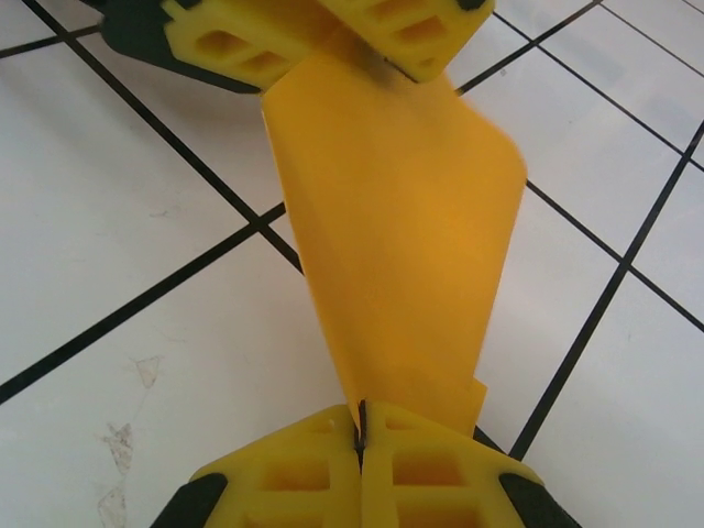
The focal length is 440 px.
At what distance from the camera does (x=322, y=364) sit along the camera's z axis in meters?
0.117

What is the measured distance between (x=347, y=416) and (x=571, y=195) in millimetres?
148

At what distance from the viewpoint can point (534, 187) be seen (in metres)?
0.177

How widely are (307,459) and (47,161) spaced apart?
117 mm

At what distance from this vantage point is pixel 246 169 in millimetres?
143

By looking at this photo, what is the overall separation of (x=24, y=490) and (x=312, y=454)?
6.5cm

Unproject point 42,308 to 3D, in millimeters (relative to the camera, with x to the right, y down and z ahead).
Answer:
(-76, 10, 106)

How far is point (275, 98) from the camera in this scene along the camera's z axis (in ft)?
0.311

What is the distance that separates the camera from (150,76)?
0.500 ft

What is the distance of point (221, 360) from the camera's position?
111 millimetres

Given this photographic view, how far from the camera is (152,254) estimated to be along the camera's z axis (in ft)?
0.394

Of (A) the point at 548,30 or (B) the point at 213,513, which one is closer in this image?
(B) the point at 213,513

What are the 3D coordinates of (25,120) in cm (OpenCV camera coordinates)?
(-9.9, -4.5, 13.0)

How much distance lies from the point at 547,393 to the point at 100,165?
0.152m

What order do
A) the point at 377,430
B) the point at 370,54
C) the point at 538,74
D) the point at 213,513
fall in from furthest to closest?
the point at 538,74
the point at 370,54
the point at 377,430
the point at 213,513

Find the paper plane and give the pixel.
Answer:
(402, 243)

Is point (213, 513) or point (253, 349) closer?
point (213, 513)

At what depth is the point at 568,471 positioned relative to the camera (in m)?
0.121
